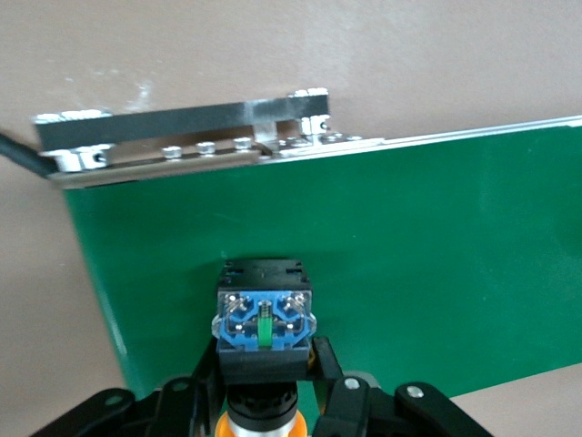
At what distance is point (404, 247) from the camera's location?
17.0 cm

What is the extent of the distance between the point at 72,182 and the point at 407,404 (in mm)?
142

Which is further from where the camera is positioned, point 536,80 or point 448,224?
point 536,80

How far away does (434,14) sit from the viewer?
0.21 metres

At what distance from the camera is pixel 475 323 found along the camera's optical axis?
0.628 ft

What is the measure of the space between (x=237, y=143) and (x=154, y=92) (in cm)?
7.4

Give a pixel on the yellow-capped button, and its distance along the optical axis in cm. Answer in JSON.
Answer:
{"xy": [263, 318], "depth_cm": 12.3}

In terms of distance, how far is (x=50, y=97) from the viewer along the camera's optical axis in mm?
182

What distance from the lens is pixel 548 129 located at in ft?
0.55

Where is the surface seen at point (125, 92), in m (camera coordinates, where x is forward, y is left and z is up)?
(0.188, 0.090, 0.070)

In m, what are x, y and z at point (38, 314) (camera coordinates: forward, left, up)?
(0.213, 0.156, -0.056)

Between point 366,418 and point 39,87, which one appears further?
point 39,87

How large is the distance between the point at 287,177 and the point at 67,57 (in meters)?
0.13

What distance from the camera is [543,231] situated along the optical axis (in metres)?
0.18

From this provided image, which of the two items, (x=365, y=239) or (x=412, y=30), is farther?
(x=412, y=30)

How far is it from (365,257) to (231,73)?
124 mm

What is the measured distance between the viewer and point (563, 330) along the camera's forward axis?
0.21m

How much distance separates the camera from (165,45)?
0.608 ft
